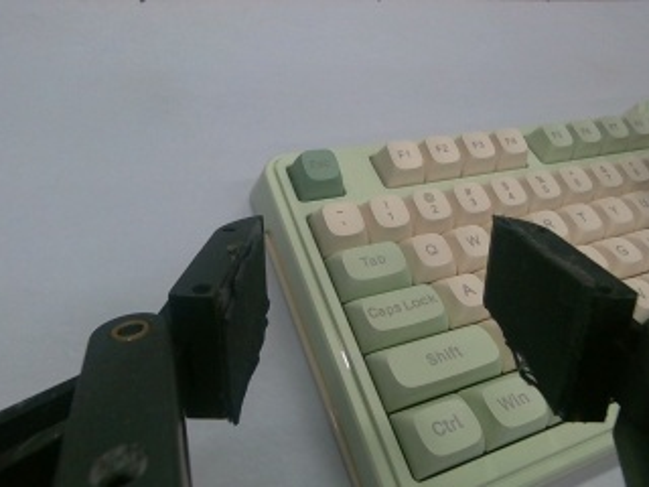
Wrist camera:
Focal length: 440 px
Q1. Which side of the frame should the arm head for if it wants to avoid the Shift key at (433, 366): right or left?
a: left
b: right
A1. a

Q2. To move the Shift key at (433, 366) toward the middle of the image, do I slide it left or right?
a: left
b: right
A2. a

